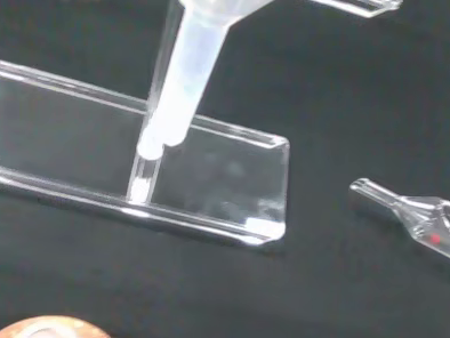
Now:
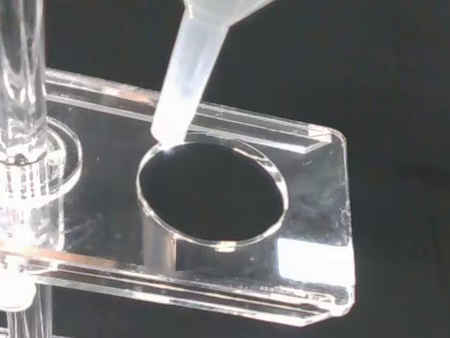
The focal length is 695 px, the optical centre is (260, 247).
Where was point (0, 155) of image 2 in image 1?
out of view
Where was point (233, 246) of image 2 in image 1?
out of view
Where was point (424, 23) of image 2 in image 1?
out of view
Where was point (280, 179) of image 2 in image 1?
out of view
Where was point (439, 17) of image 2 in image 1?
out of view
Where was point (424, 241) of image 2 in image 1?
[421, 84]
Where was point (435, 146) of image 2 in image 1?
[434, 21]
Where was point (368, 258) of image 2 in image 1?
[378, 89]
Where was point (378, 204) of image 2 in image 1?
[388, 55]
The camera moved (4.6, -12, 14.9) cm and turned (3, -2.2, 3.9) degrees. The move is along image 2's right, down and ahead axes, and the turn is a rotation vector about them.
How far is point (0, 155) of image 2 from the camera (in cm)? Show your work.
Same point in image 1: out of view, so can't triangulate
Estimated depth ≈ 19.6 cm
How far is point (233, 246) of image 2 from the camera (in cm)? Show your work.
Same point in image 1: out of view, so can't triangulate
Estimated depth ≈ 19.7 cm
